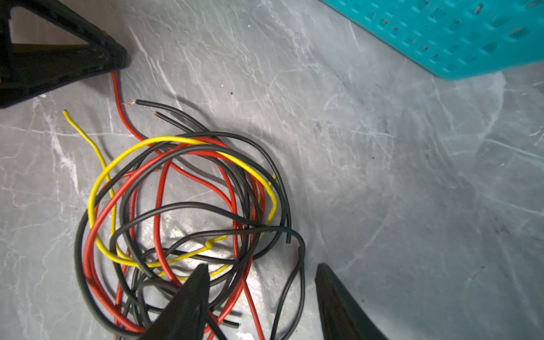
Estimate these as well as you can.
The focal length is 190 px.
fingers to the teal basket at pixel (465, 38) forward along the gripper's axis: 6.6 cm
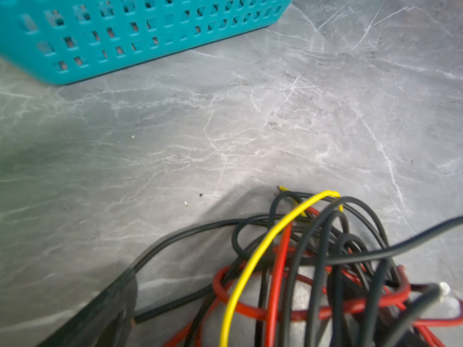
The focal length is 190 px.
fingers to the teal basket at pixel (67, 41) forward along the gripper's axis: 5.3 cm
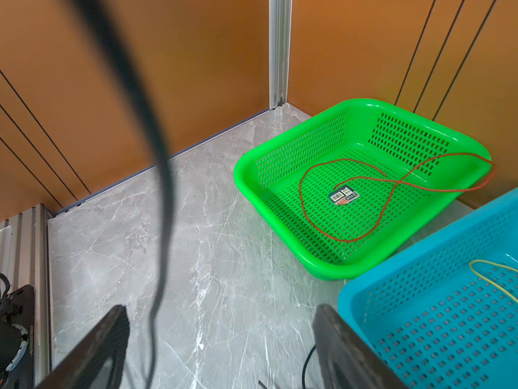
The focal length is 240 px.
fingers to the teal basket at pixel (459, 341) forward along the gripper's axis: 12.9 cm
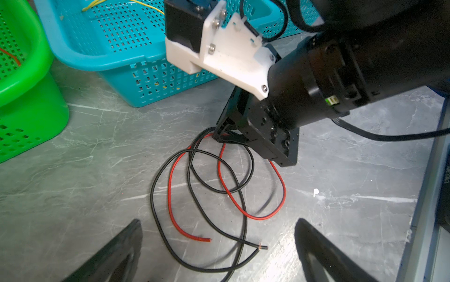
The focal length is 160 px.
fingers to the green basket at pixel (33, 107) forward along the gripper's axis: 8.3 cm
